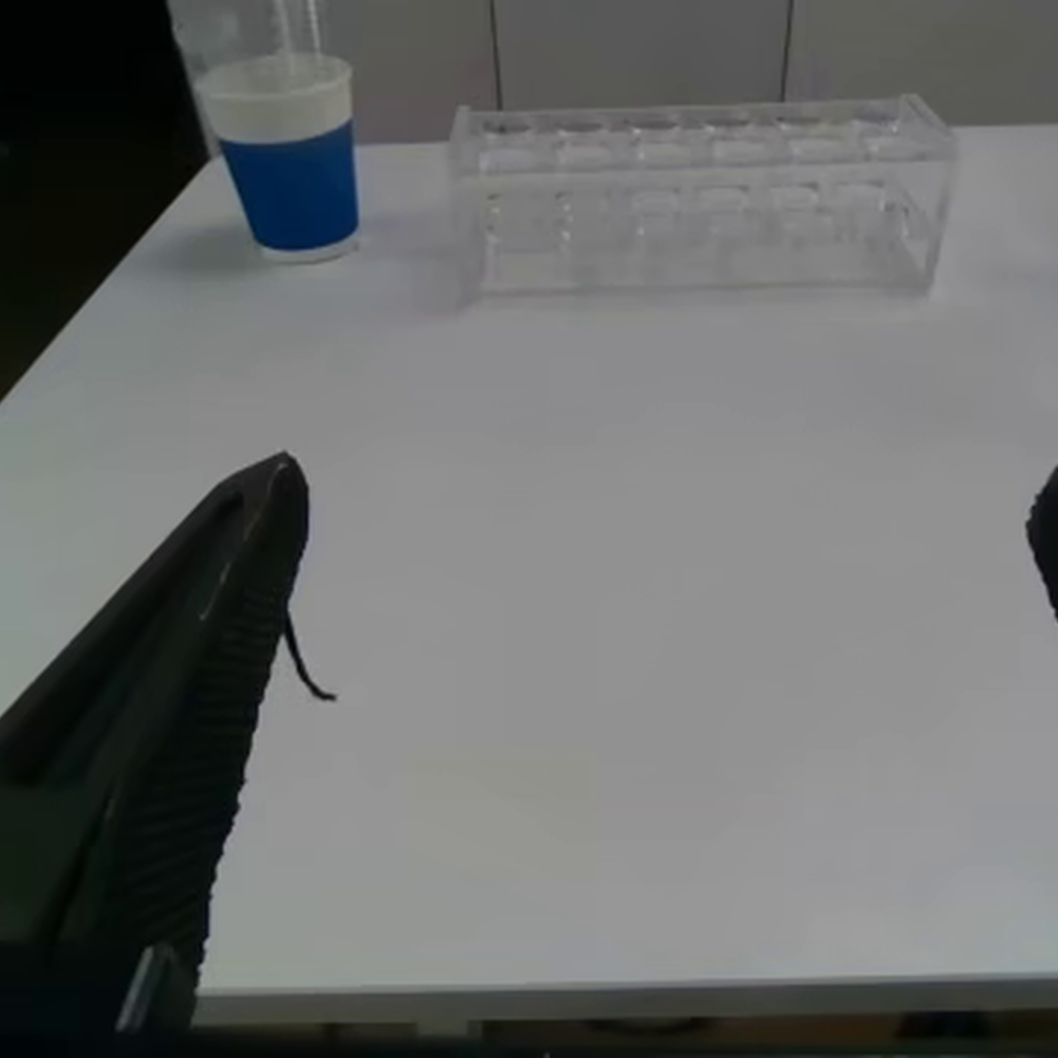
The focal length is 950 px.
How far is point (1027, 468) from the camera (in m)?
0.37
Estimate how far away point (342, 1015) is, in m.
0.23
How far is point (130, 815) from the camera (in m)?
0.07
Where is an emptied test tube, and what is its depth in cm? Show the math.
Position in the image: (265, 74)
Edges: (219, 139), (350, 95)
Size in pixels = √((350 - 219)² + (139 - 95)²) = 138 px
Actual size ≈ 7.0 cm
Distance = focal length · actual size / size in pixels = 950 · 7.0 / 138 = 48.2 cm
